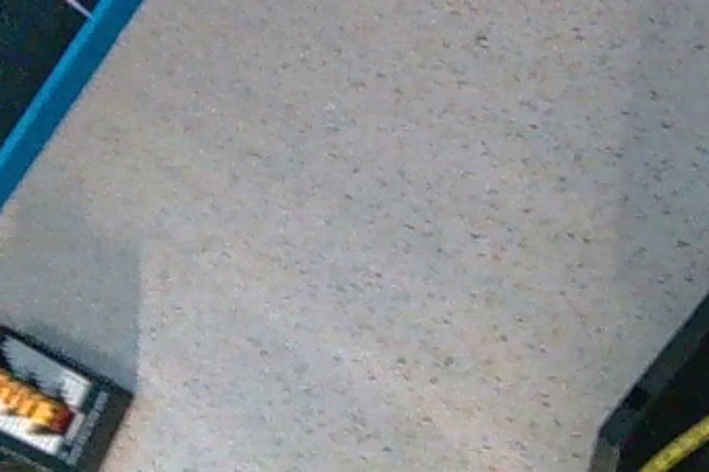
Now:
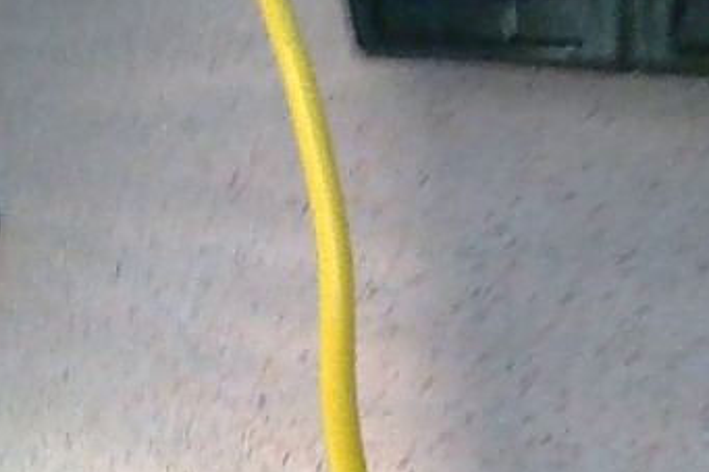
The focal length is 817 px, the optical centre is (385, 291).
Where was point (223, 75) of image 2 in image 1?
[408, 388]
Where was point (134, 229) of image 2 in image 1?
out of view
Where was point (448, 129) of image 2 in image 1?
out of view
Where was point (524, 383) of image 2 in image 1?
out of view
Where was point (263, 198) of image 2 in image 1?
out of view
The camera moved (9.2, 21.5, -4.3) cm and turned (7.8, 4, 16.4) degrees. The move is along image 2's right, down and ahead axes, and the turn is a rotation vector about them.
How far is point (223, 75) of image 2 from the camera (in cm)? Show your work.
Same point in image 1: (408, 388)
Lens distortion: small
With the camera's turn undone = (408, 388) rotated by (-7.8, -4, -16.4) degrees = (395, 499)
Shift in y = 499 - 75 = 424 px
Pixels from centre = 499 - 291 = 208 px
Depth = (focal length * move down - pixels from centre * move ahead) / shift = (817 * 21.5 - 208 * (-4.3)) / 424 = (17565.5 - (-894.4)) / 424 = 18459.9 / 424 = 43.5 cm
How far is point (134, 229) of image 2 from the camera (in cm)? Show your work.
Same point in image 1: out of view, so can't triangulate
Estimated depth ~ 43.5 cm
